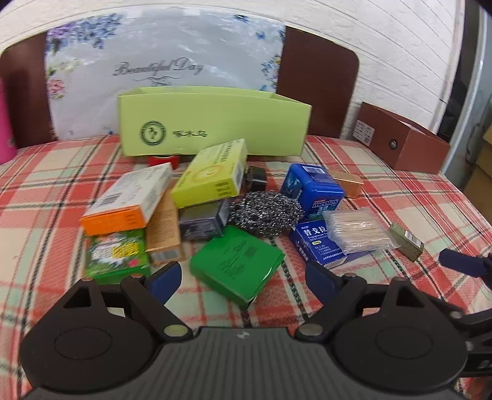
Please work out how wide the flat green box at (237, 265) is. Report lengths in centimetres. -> Looks like 6.2 cm.
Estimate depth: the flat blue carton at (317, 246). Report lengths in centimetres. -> The flat blue carton at (317, 246) sits about 21.7 cm away.
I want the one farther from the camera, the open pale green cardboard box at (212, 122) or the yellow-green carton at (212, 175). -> The more distant is the open pale green cardboard box.
